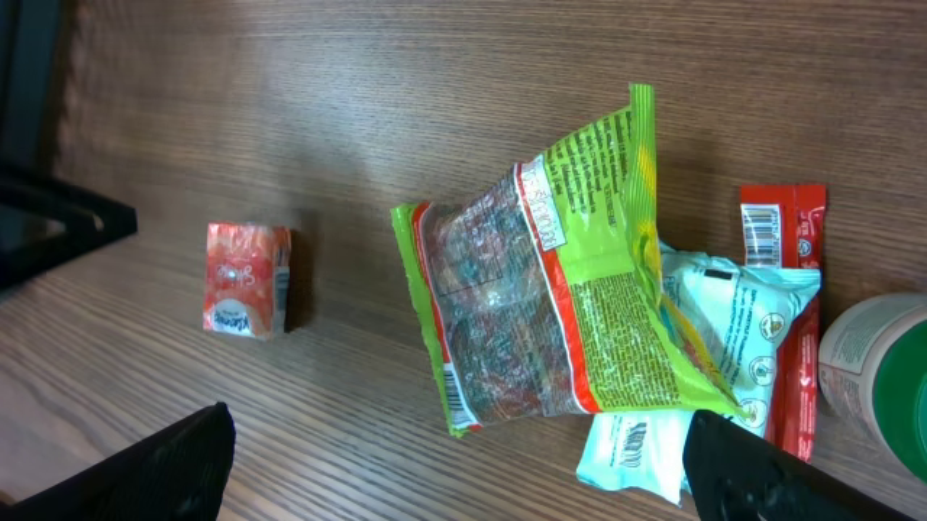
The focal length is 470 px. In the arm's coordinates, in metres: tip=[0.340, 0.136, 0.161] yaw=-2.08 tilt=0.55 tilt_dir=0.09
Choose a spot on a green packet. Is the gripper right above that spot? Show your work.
Green packet: pixel (558, 337)
Spot straight below the gripper: (553, 339)
Gap right in the picture ~ 0.002 m
Gap up in the picture ~ 0.001 m
Picture right, in the arm's axes = (cos(yaw), sin(yaw)) = (cos(-2.08), sin(-2.08)) = (-0.487, -0.873)
Picture up, in the arm's axes = (-sin(yaw), cos(yaw)) = (0.873, -0.487)
Move = gap right * picture right + gap up * picture up = 0.002 * (-0.487, -0.873) + 0.001 * (0.873, -0.487) = (0.000, -0.002) m
New position = tip + move = (0.340, 0.136) + (0.000, -0.002) = (0.340, 0.134) m
Length of the move = sqrt(0.000**2 + (-0.002)**2) = 0.002 m
Lined up (within 0.02 m)? 0.002 < 0.02, so yes
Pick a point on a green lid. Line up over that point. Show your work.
Green lid: pixel (900, 390)
Spot straight below the gripper: (553, 339)
Gap right in the picture ~ 0.115 m
Gap up in the picture ~ -0.005 m
Picture right, in the arm's axes = (cos(yaw), sin(yaw)) = (cos(-2.08), sin(-2.08)) = (-0.487, -0.873)
Picture up, in the arm's axes = (-sin(yaw), cos(yaw)) = (0.873, -0.487)
Move = gap right * picture right + gap up * picture up = 0.115 * (-0.487, -0.873) + (-0.005) * (0.873, -0.487) = (-0.060, -0.098) m
New position = tip + move = (0.340, 0.136) + (-0.060, -0.098) = (0.280, 0.038) m
Length of the move = sqrt((-0.060)**2 + (-0.098)**2) = 0.115 m
Lined up before moving (within 0.02 m)? 0.115 >= 0.02, so no
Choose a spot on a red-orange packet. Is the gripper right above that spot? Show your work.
Red-orange packet: pixel (246, 246)
Spot straight below the gripper: (553, 339)
Gap right in the picture ~ -0.196 m
Gap up in the picture ~ 0.047 m
Picture right, in the arm's axes = (cos(yaw), sin(yaw)) = (cos(-2.08), sin(-2.08)) = (-0.487, -0.873)
Picture up, in the arm's axes = (-sin(yaw), cos(yaw)) = (0.873, -0.487)
Move = gap right * picture right + gap up * picture up = -0.196 * (-0.487, -0.873) + 0.047 * (0.873, -0.487) = (0.136, 0.148) m
New position = tip + move = (0.340, 0.136) + (0.136, 0.148) = (0.476, 0.284) m
Length of the move = sqrt(0.136**2 + 0.148**2) = 0.201 m
Lined up (within 0.02 m)? 0.201 >= 0.02, so no
